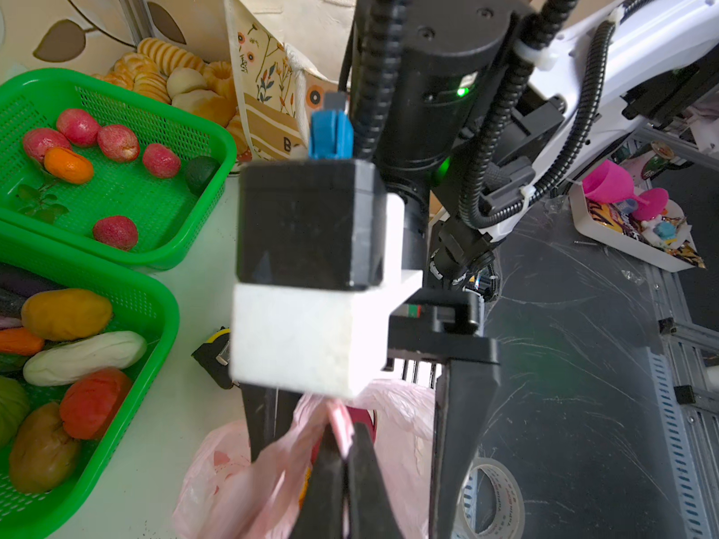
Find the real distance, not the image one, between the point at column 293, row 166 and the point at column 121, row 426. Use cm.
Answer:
The distance separating the point at column 293, row 166 and the point at column 121, row 426 is roughly 38.2 centimeters.
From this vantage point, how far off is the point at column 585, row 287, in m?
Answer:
The camera sees the point at column 585, row 287 at a depth of 0.642 meters.
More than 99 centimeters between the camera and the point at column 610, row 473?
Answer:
no
